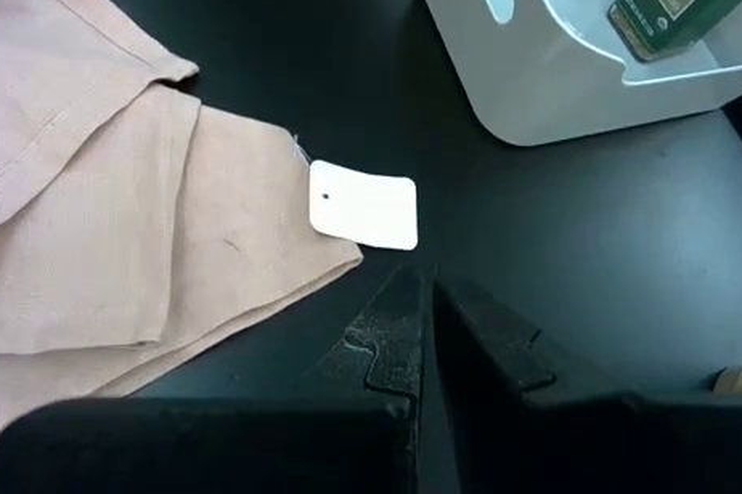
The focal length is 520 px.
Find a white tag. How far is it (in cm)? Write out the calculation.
Location: (360, 202)
Endpoints: (311, 196), (416, 217)
Span in the image = √((416 − 311)² + (217 − 196)²) = 107 px
Actual span ≈ 4.7 cm
Distance from the camera = focal length × actual span / span in the image = 520 × 4.7 / 107 = 22.8 cm
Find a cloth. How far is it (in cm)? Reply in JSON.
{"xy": [39, 148], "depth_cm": 18.9}
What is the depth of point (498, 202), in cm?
24.8
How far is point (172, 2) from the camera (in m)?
0.25
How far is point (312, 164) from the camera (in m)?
0.23
